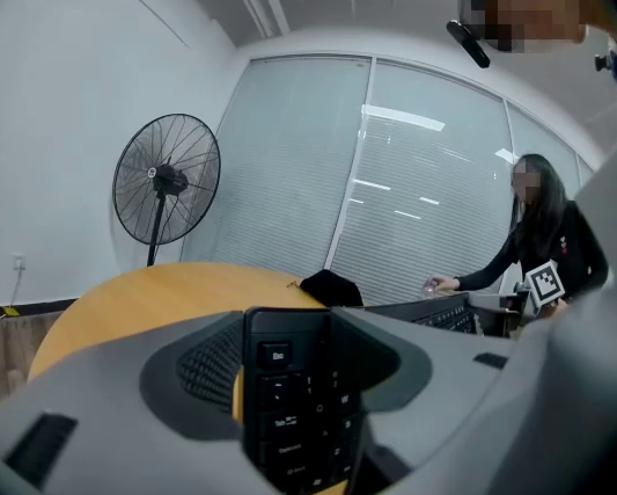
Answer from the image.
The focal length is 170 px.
Question: Estimate how far from the lens the standing fan at [164, 181] is. Answer in a sentence.
Answer: The camera sees the standing fan at [164, 181] at a depth of 72.5 centimetres.

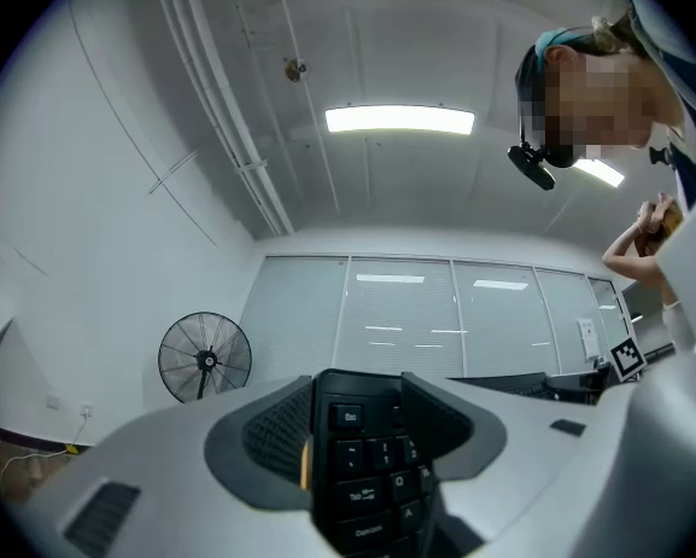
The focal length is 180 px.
Question: Estimate how far from the lens the spot at pixel [455, 325] is. Answer in a sentence.
Answer: The camera sees the spot at pixel [455, 325] at a depth of 103.9 centimetres.

